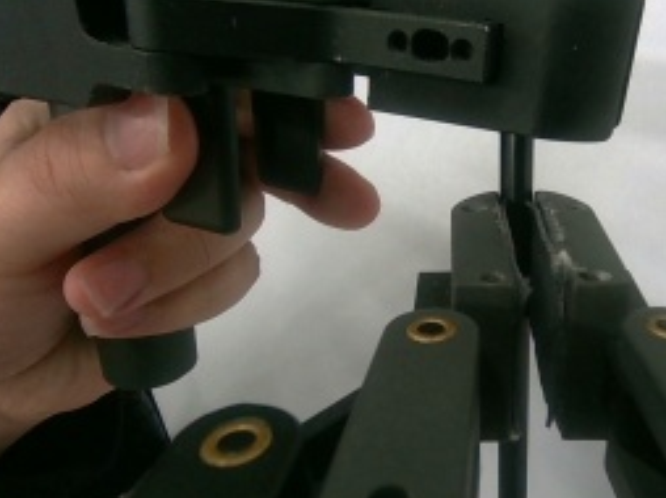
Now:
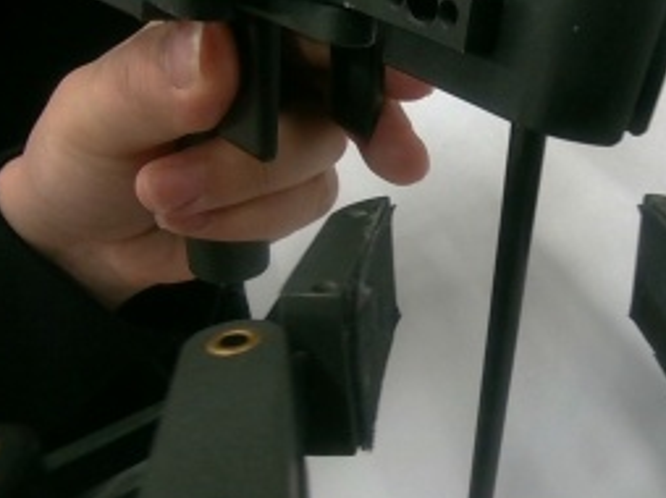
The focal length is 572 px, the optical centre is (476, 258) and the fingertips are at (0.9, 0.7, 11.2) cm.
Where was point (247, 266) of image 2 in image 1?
[173, 363]
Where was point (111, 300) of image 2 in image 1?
out of view
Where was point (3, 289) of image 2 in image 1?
out of view
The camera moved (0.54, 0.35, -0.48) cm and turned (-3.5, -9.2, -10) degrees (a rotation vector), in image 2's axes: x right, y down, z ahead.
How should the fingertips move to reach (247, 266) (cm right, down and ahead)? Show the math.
Same point in image 1: (173, 363)
Lens distortion: too large to triangulate
Depth by eye ~ 17.8 cm
Right of the camera = (x - centre x) * depth / focal length = (247 - 476) * 17.8 / 572 = -7.1 cm
Down from the camera = (y - centre y) * depth / focal length = (266 - 258) * 17.8 / 572 = 0.2 cm
Offset = (right, down, depth) - fingertips = (-7.1, 0.2, 17.8) - (0.9, 0.7, 11.2) = (-8.0, -0.5, 6.6) cm
Between the fingers? no
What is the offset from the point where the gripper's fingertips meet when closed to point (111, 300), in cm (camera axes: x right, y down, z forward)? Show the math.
Same point in image 1: out of view, so can't triangulate
Depth by eye ~ 20.2 cm
Right of the camera = (x - centre x) * depth / focal length = (111 - 476) * 20.2 / 572 = -12.9 cm
Down from the camera = (y - centre y) * depth / focal length = (300 - 258) * 20.2 / 572 = 1.5 cm
Offset = (right, down, depth) - fingertips = (-12.9, 1.5, 20.2) - (0.9, 0.7, 11.2) = (-13.8, 0.8, 9.0) cm
Between the fingers? no
